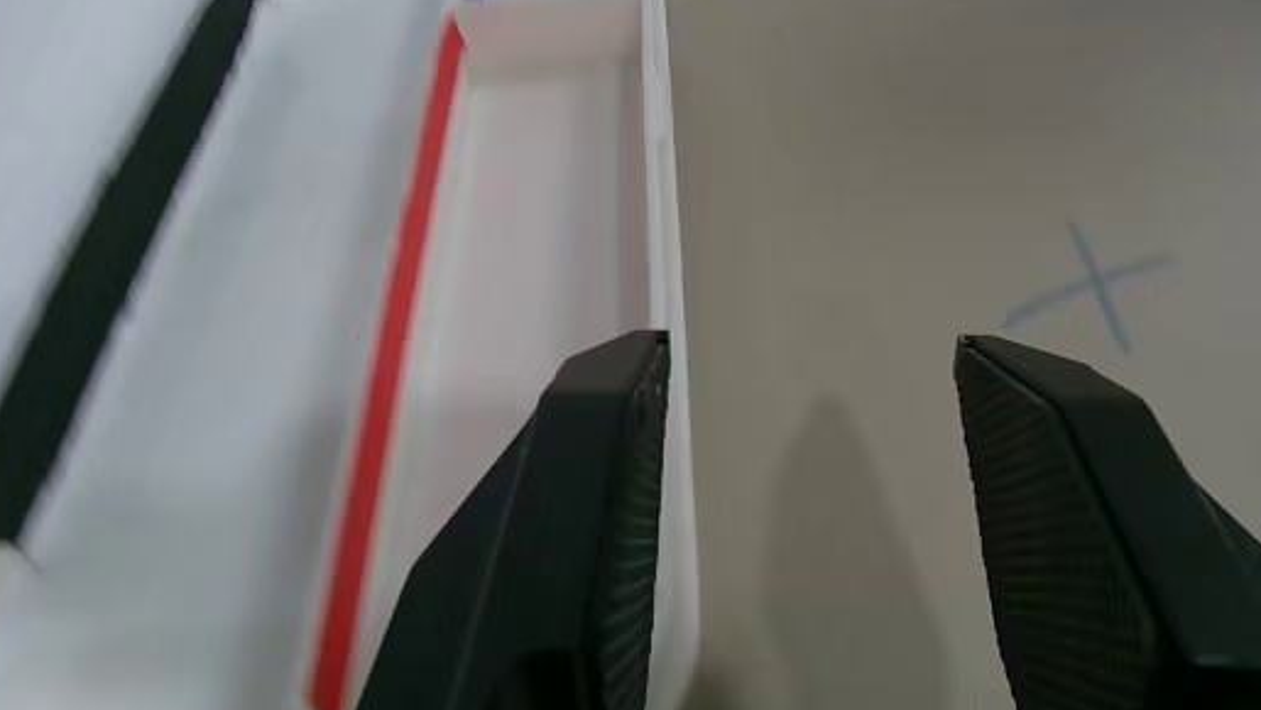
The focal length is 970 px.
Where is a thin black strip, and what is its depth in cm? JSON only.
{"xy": [84, 312], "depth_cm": 14.4}
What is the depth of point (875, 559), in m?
0.122
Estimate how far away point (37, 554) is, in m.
0.127
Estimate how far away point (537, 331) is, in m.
0.153
